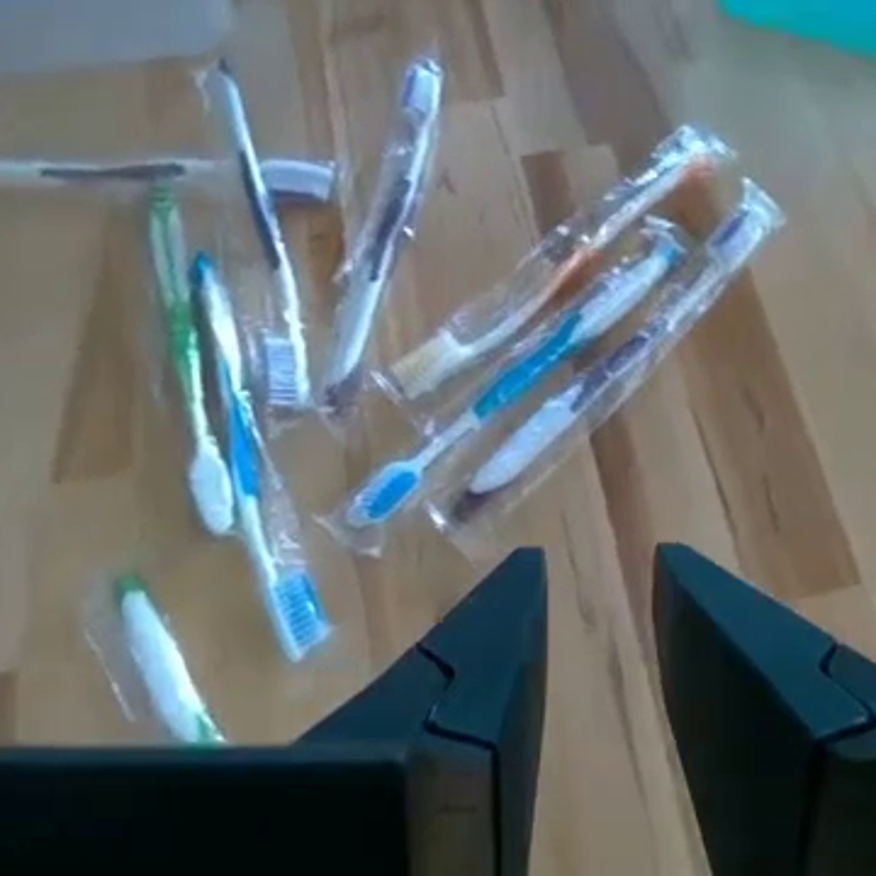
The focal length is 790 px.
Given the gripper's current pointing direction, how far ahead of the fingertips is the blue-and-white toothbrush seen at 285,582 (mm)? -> 150 mm along the approach axis.
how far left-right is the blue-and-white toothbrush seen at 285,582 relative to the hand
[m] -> I'd say 0.101 m left.
